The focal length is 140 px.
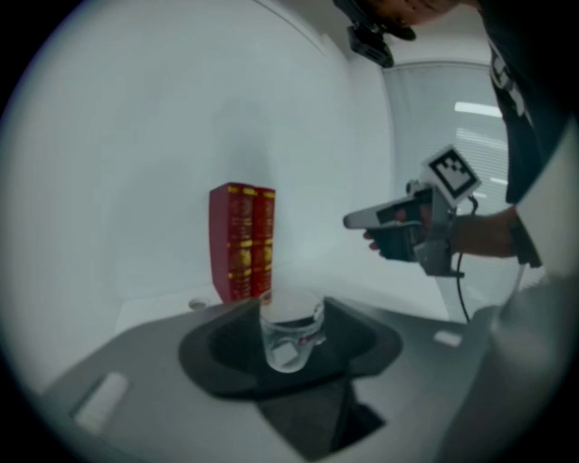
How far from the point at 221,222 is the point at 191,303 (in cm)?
22.6

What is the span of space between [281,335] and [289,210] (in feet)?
1.54

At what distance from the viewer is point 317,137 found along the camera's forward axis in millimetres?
591

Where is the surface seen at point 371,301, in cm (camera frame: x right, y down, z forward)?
(23.0, 19.9, 33.3)

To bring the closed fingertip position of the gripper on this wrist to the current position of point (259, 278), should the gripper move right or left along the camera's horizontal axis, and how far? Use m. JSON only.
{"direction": "left", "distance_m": 0.076}

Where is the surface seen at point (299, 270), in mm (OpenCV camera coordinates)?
(36, 153, 526)

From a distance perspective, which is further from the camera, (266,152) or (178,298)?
(266,152)

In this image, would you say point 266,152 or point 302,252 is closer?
point 266,152

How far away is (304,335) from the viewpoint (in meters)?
0.12

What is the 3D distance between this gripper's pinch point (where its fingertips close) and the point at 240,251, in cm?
16.7

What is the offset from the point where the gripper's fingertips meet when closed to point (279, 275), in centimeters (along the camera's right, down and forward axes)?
(-5.0, 10.4, 37.2)

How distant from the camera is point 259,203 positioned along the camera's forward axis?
0.26 metres

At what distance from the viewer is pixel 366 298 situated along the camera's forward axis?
34.7 cm

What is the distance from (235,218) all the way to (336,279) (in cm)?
40.6

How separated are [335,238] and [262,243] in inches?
26.85

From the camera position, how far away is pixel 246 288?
26.1cm

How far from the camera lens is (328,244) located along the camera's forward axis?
82.3 cm

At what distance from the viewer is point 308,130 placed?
1.772 feet

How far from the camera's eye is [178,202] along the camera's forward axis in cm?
27.8

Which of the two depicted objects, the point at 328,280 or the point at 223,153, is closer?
the point at 223,153

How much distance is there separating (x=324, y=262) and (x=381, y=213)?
1.641 ft

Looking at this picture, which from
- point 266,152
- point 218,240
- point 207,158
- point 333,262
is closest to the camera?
point 218,240

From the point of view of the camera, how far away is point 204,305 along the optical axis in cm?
27.8

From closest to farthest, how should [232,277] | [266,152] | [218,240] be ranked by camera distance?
[232,277] < [218,240] < [266,152]

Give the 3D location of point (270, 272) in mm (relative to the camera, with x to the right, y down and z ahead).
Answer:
(-45, 93, 303)

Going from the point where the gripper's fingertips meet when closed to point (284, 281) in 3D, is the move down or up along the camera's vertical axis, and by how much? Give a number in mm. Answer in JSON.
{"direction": "down", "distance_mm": 112}

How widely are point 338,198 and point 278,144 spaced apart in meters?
0.52
